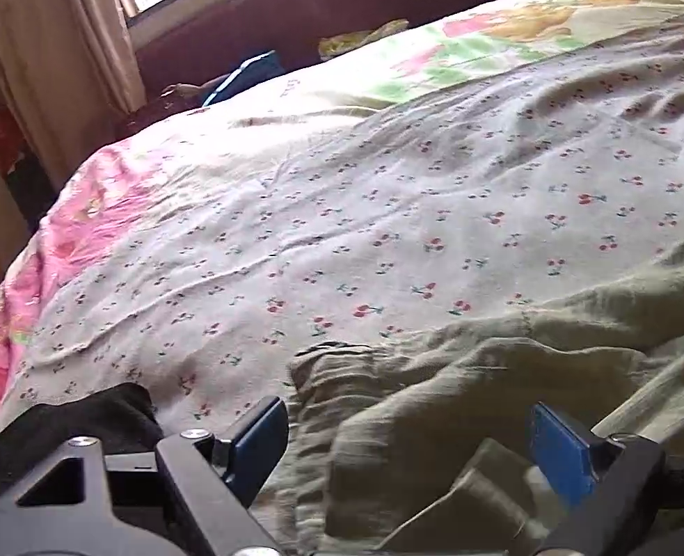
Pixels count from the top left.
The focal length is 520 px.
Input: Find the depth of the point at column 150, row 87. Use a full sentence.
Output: From the viewpoint of this photo, the point at column 150, row 87 is 196 cm away.
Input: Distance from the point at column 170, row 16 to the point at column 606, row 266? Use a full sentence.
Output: Measured point to point, the point at column 606, row 266 and the point at column 170, row 16 are 221 cm apart.
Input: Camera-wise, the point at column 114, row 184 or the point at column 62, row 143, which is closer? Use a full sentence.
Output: Comparing the point at column 114, row 184 and the point at column 62, row 143, the smaller distance from the camera belongs to the point at column 114, row 184.
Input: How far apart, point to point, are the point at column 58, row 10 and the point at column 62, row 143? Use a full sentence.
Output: Measured in 3D, the distance from the point at column 58, row 10 to the point at column 62, row 143 is 58 cm.
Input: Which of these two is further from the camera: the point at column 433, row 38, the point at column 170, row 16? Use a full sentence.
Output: Comparing the point at column 170, row 16 and the point at column 433, row 38, the more distant object is the point at column 170, row 16.
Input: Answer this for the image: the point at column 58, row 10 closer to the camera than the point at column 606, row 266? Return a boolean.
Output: False
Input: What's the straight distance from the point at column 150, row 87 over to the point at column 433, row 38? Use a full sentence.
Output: Measured point to point, the point at column 150, row 87 and the point at column 433, row 38 are 151 cm apart.
